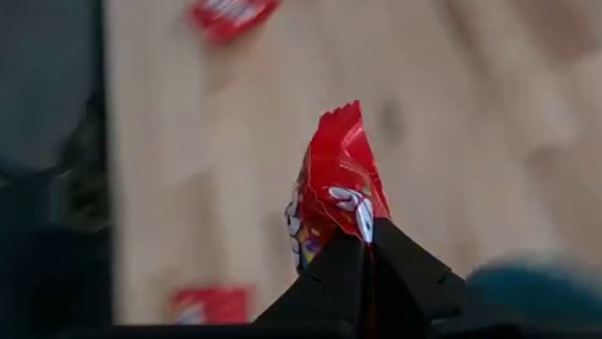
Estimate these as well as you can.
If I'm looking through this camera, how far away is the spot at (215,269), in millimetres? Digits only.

321

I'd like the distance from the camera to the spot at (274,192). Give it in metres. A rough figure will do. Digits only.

0.32

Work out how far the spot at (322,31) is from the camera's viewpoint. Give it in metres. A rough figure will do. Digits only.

0.35

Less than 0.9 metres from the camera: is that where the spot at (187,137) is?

Yes

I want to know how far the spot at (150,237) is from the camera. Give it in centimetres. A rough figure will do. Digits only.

35

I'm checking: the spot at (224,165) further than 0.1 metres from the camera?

Yes

